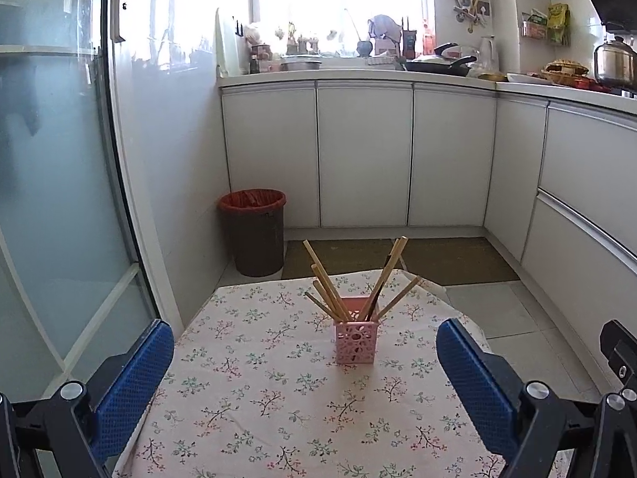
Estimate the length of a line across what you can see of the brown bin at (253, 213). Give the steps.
Physical span ~ 22.6 cm
Edge pixels: (225, 232), (283, 232)
Span in the image = 283 - 225 = 58 px
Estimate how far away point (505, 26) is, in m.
1.280
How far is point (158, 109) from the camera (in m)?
0.757
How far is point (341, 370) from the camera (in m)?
0.523
